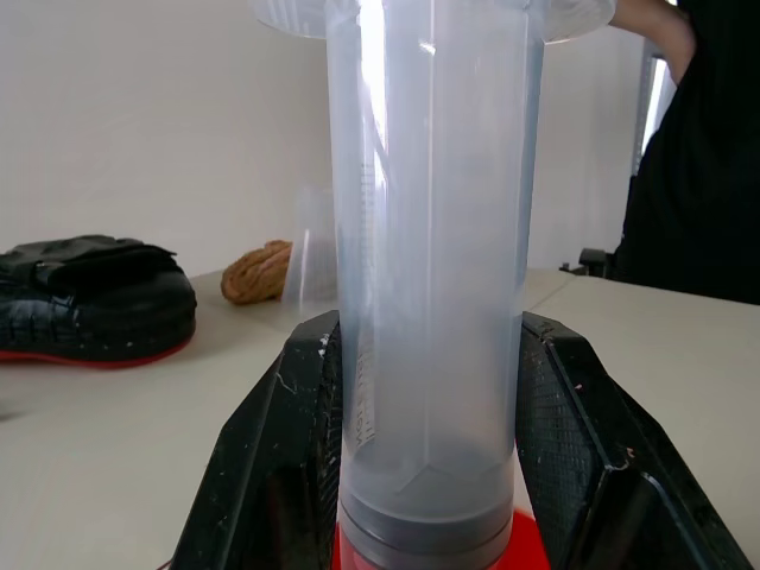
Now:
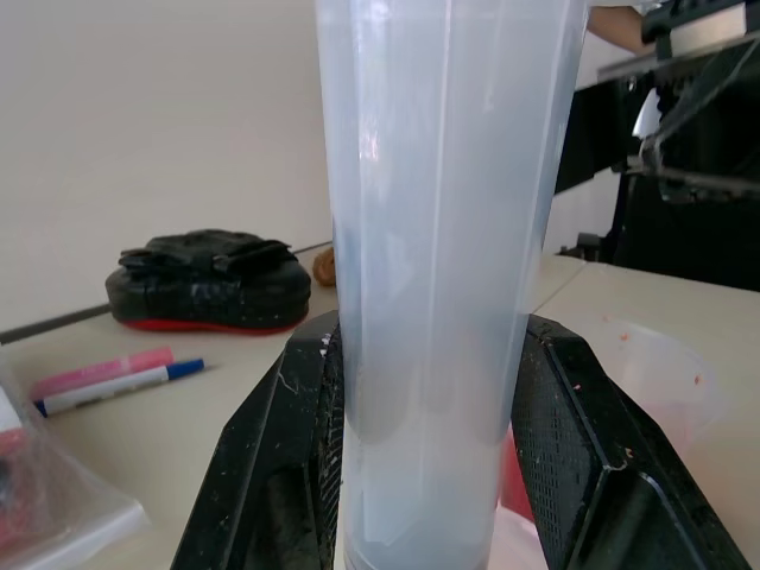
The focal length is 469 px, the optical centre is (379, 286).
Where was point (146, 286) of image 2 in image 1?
out of view
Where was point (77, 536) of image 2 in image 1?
out of view
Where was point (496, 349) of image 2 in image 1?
moved
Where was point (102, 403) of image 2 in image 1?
out of view
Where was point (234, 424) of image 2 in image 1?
on the gripper
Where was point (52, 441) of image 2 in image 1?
out of view
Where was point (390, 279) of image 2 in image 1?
moved
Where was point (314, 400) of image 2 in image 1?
on the gripper
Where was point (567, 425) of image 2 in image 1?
on the gripper
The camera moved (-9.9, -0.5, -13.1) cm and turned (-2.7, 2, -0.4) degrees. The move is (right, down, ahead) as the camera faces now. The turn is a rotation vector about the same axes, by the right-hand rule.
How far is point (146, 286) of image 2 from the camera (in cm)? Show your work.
Same point in image 1: out of view, so can't triangulate
Depth ≈ 47.2 cm
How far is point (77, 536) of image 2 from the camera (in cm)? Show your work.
Same point in image 1: out of view, so can't triangulate
Depth ≈ 23.2 cm
